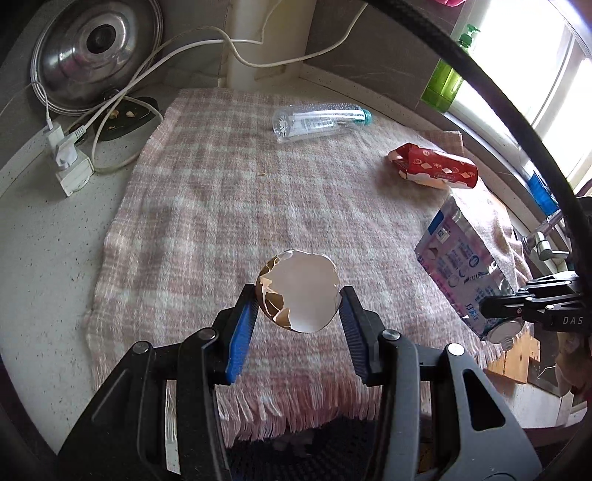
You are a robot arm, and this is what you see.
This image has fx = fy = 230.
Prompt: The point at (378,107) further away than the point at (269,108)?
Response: yes

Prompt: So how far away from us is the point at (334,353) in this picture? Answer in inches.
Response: 6.4 inches

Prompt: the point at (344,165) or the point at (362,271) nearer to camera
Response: the point at (362,271)

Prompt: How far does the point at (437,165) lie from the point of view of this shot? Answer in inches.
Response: 10.7 inches

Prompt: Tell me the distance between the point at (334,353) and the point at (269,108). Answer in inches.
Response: 15.1 inches

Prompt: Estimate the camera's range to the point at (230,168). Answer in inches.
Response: 9.9 inches

